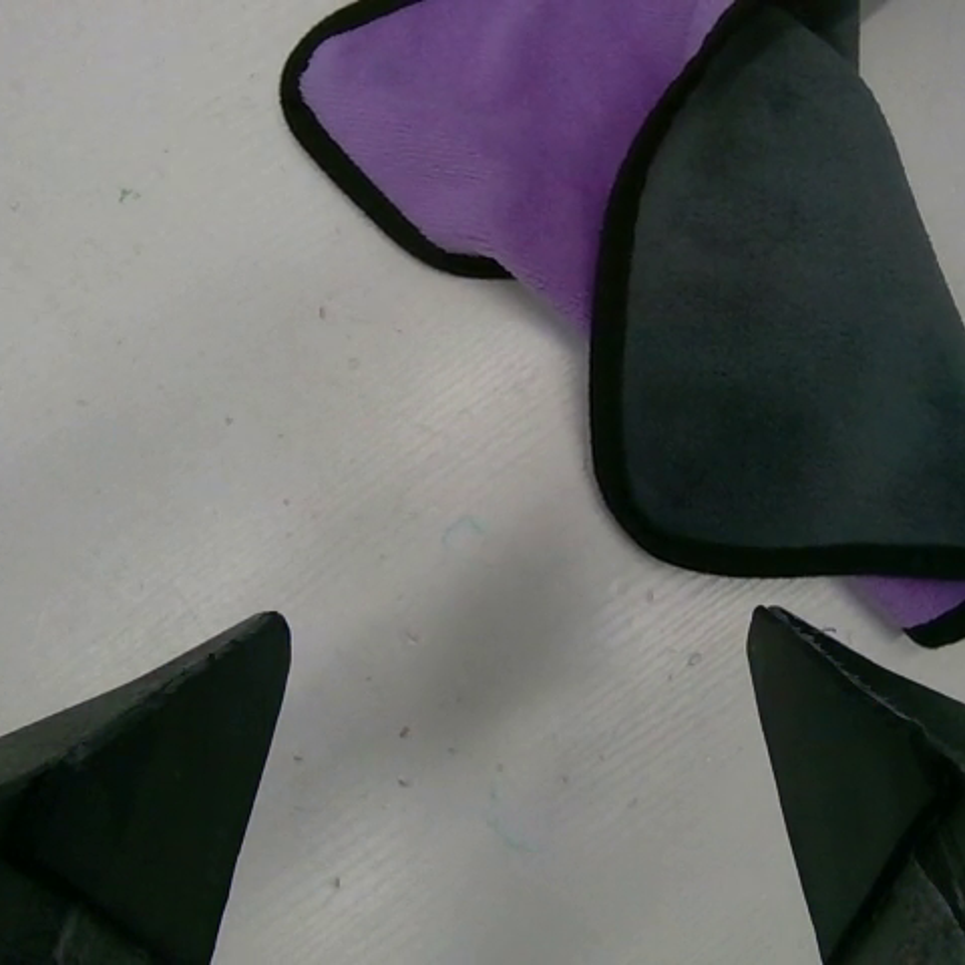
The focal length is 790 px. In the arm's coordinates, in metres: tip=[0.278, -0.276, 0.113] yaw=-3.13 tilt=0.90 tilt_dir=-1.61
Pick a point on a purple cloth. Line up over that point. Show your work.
Purple cloth: at (491, 115)
Spot straight below the gripper: (510, 583)
Gap right in the picture ~ -0.007 m
Gap up in the picture ~ 0.149 m
Picture right, in the arm's axes = (cos(yaw), sin(yaw)) = (cos(-3.13), sin(-3.13)) = (-1.000, -0.012)
Picture up, in the arm's axes = (-sin(yaw), cos(yaw)) = (0.012, -1.000)
Move = gap right * picture right + gap up * picture up = -0.007 * (-1.000, -0.012) + 0.149 * (0.012, -1.000) = (0.009, -0.149) m
Goal = tip + move = (0.278, -0.276) + (0.009, -0.149) = (0.287, -0.425) m
Distance to move = sqrt(0.009**2 + (-0.149)**2) = 0.149 m
Lined up to begin with (within 0.02 m)? 0.149 >= 0.02, so no
